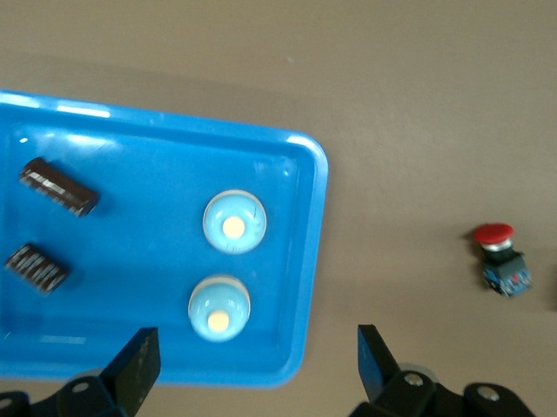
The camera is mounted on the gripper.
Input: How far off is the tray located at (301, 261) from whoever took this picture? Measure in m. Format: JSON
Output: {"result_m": 0.341}
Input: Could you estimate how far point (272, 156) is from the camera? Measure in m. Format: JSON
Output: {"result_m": 0.351}
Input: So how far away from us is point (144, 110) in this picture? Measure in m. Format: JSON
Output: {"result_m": 0.304}
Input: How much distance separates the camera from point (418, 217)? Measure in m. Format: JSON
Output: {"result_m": 0.380}
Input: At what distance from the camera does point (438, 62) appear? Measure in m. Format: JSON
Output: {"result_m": 0.363}
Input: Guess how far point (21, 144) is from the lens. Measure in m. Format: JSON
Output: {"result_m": 0.323}
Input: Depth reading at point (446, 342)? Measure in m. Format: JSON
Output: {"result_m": 0.404}
